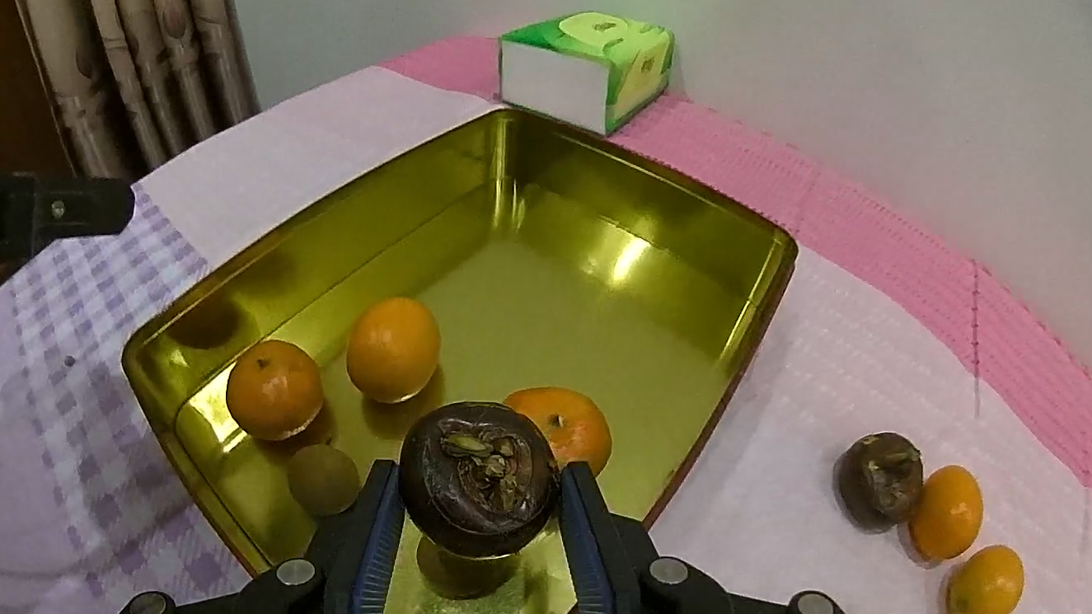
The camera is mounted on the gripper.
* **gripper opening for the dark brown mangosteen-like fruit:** 0.034 metres
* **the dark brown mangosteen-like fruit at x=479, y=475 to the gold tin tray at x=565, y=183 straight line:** 0.208 metres
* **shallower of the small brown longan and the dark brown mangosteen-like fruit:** the dark brown mangosteen-like fruit
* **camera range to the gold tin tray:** 0.271 metres
